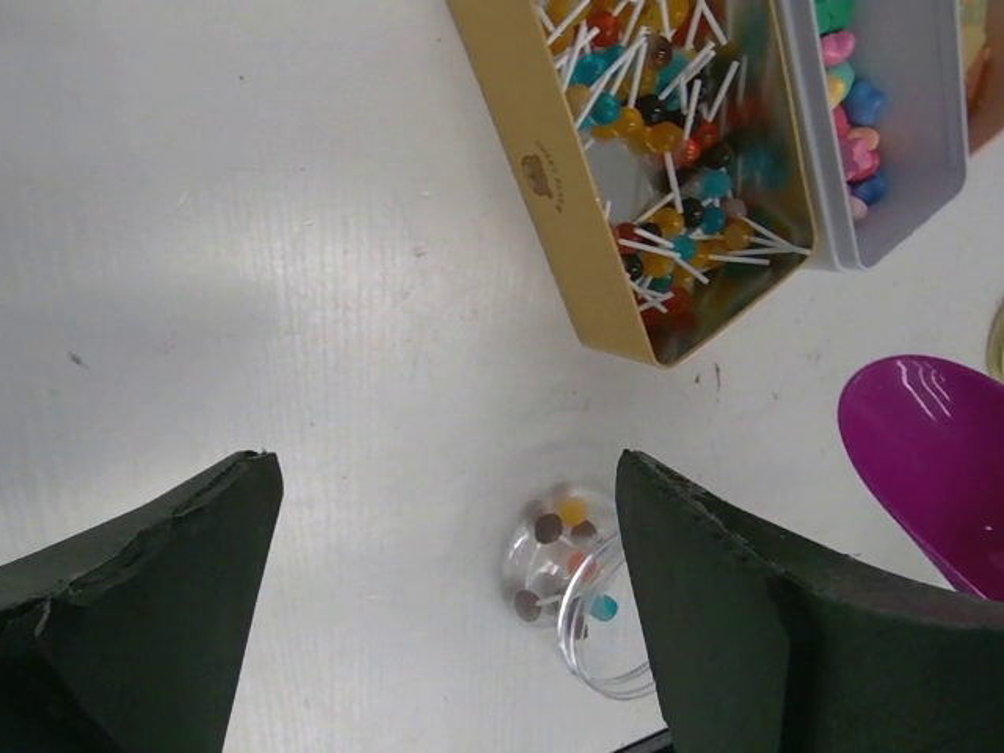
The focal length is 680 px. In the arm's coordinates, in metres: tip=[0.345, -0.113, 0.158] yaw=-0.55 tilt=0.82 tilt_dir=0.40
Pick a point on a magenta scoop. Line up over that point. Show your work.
Magenta scoop: at (987, 485)
Going straight down, the gripper lands at: (262, 358)
Offset right in the picture ~ 0.198 m
Offset up in the picture ~ -0.036 m
Picture right, in the arm's axes = (cos(yaw), sin(yaw)) = (cos(-0.55), sin(-0.55)) = (0.853, -0.523)
Picture up, in the arm's axes = (-sin(yaw), cos(yaw)) = (0.523, 0.853)
Move = offset right * picture right + offset up * picture up = 0.198 * (0.853, -0.523) + (-0.036) * (0.523, 0.853) = (0.150, -0.134) m
Goal = tip + move = (0.345, -0.113) + (0.150, -0.134) = (0.495, -0.247) m
Distance to move = sqrt(0.150**2 + (-0.134)**2) = 0.201 m
Lined up to begin with (within 0.02 m)? 0.201 >= 0.02, so no
